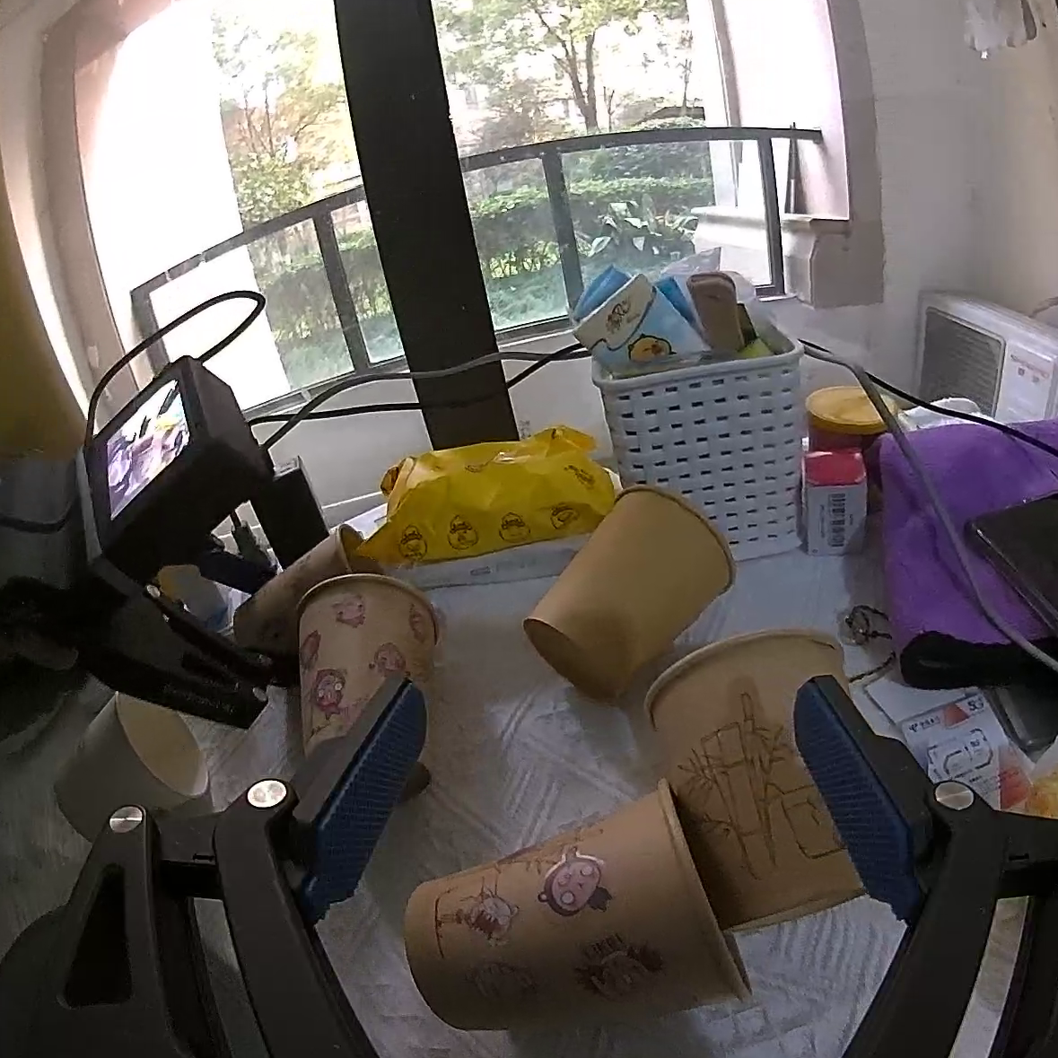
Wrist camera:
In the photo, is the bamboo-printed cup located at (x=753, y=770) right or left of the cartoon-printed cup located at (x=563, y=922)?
right
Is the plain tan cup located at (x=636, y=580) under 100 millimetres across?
Yes
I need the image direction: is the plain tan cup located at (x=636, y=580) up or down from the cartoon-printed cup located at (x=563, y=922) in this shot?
up
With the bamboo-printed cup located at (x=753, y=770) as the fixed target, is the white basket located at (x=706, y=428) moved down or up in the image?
down
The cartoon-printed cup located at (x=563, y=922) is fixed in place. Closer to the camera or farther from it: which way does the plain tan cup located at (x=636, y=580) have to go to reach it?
closer
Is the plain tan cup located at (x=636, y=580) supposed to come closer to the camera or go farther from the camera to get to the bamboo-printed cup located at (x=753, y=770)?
closer
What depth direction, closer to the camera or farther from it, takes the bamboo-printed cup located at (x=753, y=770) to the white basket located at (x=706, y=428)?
farther
